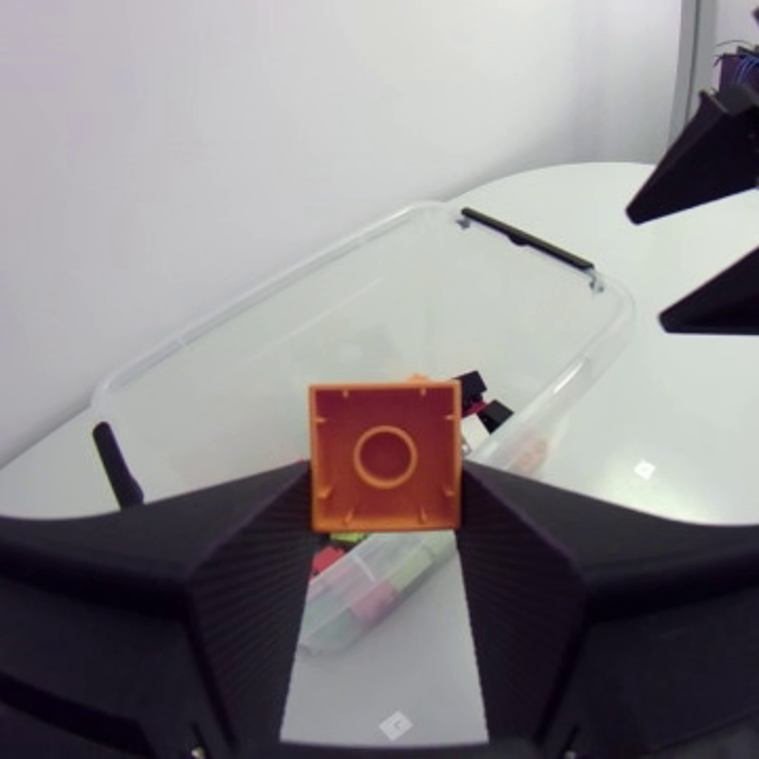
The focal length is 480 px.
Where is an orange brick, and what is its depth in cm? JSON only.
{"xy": [386, 448], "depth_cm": 10.2}
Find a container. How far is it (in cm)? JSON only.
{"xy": [361, 249], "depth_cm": 33.2}
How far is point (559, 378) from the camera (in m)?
0.213
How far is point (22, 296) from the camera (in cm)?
39.0
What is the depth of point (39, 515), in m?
0.380
